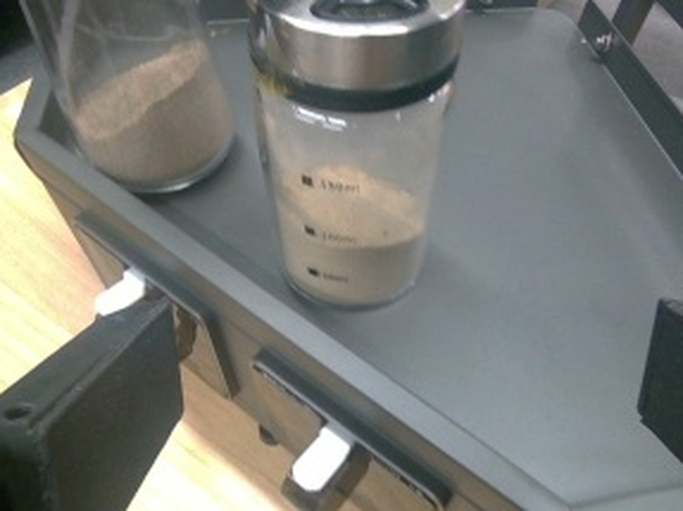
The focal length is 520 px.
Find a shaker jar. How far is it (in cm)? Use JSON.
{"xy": [353, 58], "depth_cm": 11.5}
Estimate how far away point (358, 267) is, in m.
0.169
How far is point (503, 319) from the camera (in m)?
0.188
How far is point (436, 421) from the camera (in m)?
0.144
